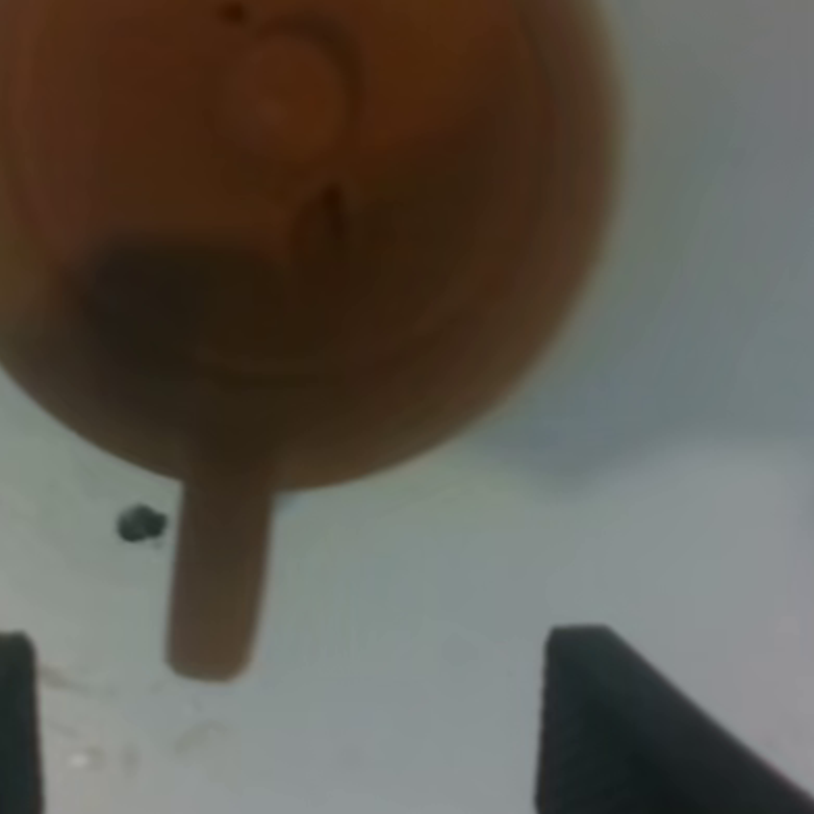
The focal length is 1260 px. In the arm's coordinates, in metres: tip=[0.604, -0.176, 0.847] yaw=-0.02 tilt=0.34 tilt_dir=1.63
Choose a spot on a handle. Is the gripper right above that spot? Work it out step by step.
Handle: at (215, 579)
Going straight down, the gripper lands at: (256, 513)
Offset right in the picture ≈ -0.007 m
Offset up in the picture ≈ -0.010 m
Picture right, in the arm's axes = (cos(yaw), sin(yaw)) = (cos(-0.02), sin(-0.02)) = (1.000, -0.020)
Picture up, in the arm's axes = (-sin(yaw), cos(yaw)) = (0.020, 1.000)
Move = offset right × picture right + offset up × picture up = -0.007 × (1.000, -0.020) + (-0.010) × (0.020, 1.000) = (-0.007, -0.010) m
New position = tip + move = (0.604, -0.176) + (-0.007, -0.010) = (0.597, -0.186) m
Distance to move = √((-0.007)² + (-0.010)²) = 0.012 m
Lined up (within 0.02 m)? 0.012 < 0.02, so yes
